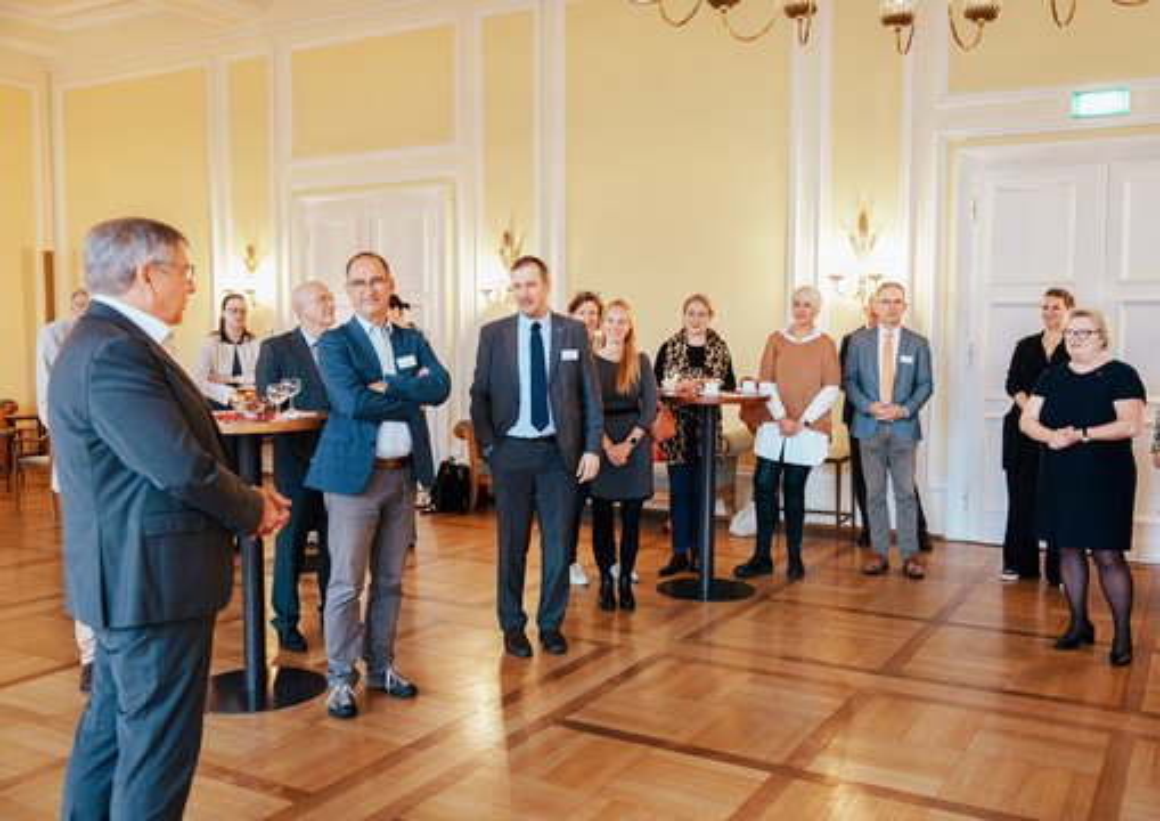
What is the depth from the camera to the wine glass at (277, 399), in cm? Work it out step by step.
Edges: (277, 383), (277, 413)
Physical size parallel to the image plane ≈ 11.5 cm
Size in pixels = 413 − 383 = 30 px
Focal length ≈ 1140 px
Distance = focal length × physical size / size in pixels = 1140 × 11.5 / 30 = 437.0 cm
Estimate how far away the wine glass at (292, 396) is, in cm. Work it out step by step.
Edges: (292, 377), (294, 412)
Physical size parallel to the image plane ≈ 13.2 cm
Size in pixels = √((294 − 292)² + (412 − 377)²) = 35 px
Distance = focal length × physical size / size in pixels = 1140 × 13.2 / 35 = 429.9 cm
